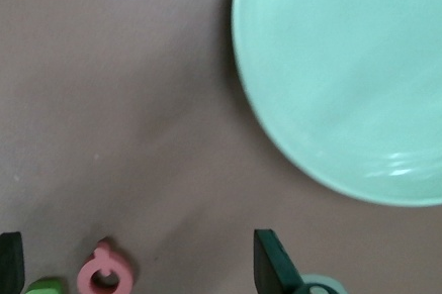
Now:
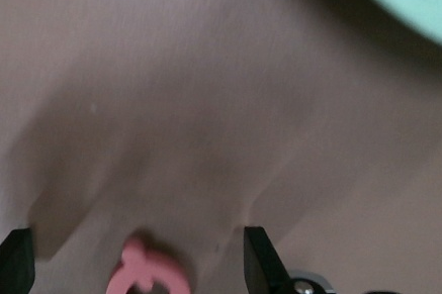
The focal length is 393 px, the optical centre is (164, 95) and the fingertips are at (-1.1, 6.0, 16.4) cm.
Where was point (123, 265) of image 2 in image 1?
[94, 257]
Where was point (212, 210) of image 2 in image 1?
[158, 234]
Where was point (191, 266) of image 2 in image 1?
[137, 266]
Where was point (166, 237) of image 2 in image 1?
[125, 245]
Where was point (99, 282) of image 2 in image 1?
[76, 265]
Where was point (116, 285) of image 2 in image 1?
[87, 269]
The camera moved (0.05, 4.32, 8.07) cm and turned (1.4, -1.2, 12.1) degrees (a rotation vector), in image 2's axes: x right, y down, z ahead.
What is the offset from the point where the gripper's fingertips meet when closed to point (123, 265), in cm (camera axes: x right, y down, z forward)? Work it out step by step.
Same point in image 1: (94, 257)
Lens distortion: small, but the point shifts too little to triangulate reliably
Depth ≈ 15.4 cm
Right of the camera = (x − centre x) × depth ÷ focal length = (123 − 164) × 15.4 ÷ 393 = -1.6 cm
Down from the camera = (y − centre y) × depth ÷ focal length = (265 − 95) × 15.4 ÷ 393 = 6.7 cm
Offset = (right, down, depth) − fingertips = (-1.6, 6.7, 15.4) − (-1.1, 6.0, 16.4) = (-0.5, 0.7, -1.0) cm
Would the fingertips close on that exact spot? yes
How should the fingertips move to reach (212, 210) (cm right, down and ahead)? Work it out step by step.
Same point in image 1: (158, 234)
Lens distortion: small
With the camera's turn undone = (158, 234) rotated by (-1.4, 1.2, -12.1) degrees = (197, 242)
Disparity in y = 242 − 210 = 32 px
Pixels from centre = 242 − 95 = 147 px
Depth = (focal length × move down − pixels from centre × move ahead) ÷ disparity = (393 × 4.32 − 147 × 8.07) ÷ 32 = (1697.76 − 1186.29) ÷ 32 = 511.47 ÷ 32 = 16.0 cm
Right of the camera = (x − centre x) × depth ÷ focal length = (212 − 164) × 16.0 ÷ 393 = 2.0 cm
Down from the camera = (y − centre y) × depth ÷ focal length = (210 − 95) × 16.0 ÷ 393 = 4.7 cm
Offset = (right, down, depth) − fingertips = (2.0, 4.7, 16.0) − (-1.1, 6.0, 16.4) = (3.1, -1.3, -0.4) cm
Would the fingertips close on that exact spot? maybe
